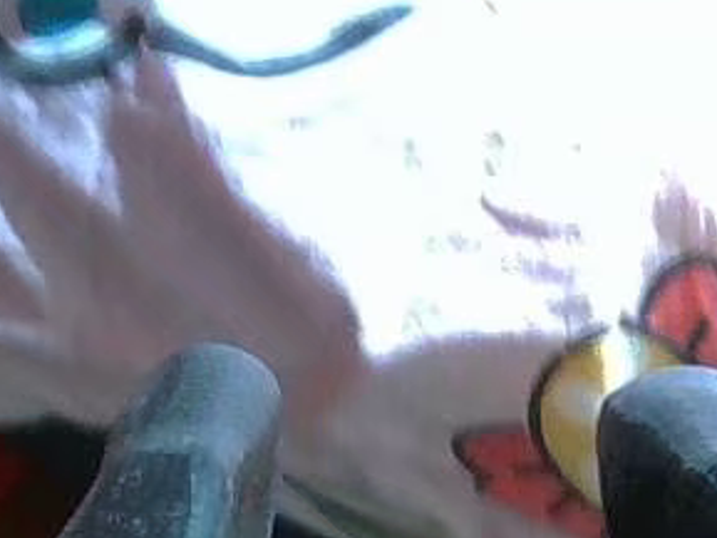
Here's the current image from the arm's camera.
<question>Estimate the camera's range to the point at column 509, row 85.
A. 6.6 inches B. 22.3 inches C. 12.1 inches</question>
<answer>C. 12.1 inches</answer>
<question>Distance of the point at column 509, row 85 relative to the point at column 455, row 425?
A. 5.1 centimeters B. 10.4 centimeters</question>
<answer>B. 10.4 centimeters</answer>
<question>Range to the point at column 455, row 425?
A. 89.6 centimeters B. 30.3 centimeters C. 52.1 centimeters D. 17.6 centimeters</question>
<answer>B. 30.3 centimeters</answer>
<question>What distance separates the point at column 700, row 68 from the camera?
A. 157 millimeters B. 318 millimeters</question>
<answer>B. 318 millimeters</answer>
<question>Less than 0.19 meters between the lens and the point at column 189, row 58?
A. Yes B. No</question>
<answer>B. No</answer>
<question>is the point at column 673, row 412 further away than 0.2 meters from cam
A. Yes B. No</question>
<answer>B. No</answer>
